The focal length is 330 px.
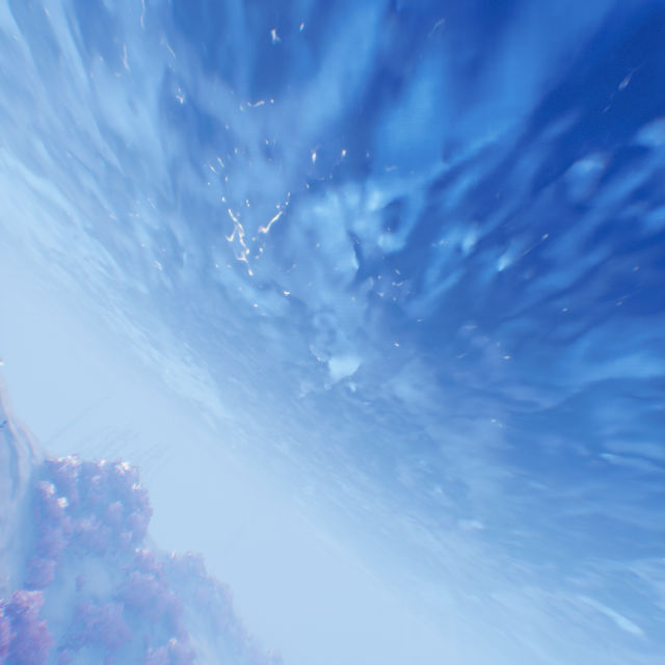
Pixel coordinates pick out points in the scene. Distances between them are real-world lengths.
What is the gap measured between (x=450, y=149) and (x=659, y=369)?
7052 mm

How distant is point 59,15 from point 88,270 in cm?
2046

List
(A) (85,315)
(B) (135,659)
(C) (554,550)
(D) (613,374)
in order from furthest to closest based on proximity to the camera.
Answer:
(A) (85,315), (C) (554,550), (B) (135,659), (D) (613,374)

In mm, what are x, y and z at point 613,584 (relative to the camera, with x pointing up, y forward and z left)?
(-11332, 14953, -12640)

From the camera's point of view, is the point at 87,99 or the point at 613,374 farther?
the point at 87,99

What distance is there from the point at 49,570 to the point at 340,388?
1213 cm

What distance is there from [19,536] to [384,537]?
2906 cm

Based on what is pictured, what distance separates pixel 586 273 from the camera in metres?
7.30

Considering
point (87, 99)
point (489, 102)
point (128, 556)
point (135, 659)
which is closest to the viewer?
point (489, 102)

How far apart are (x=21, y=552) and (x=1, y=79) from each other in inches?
780

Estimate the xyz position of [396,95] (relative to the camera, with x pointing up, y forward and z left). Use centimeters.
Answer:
(503, 705, -136)

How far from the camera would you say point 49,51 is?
12180mm

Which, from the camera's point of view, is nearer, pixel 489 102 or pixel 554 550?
pixel 489 102

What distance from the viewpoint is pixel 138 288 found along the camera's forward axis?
23453mm

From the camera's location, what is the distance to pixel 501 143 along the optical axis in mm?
6613

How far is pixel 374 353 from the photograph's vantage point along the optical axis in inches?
528

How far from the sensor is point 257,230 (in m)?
12.4

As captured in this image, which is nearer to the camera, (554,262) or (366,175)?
(554,262)

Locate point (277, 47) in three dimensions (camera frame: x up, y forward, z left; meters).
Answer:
(6.63, 7.73, 1.27)

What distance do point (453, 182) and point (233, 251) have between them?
378 inches

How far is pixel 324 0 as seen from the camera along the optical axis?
666 centimetres

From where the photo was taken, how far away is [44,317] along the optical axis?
200 ft

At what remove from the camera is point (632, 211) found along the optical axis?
6.20 m
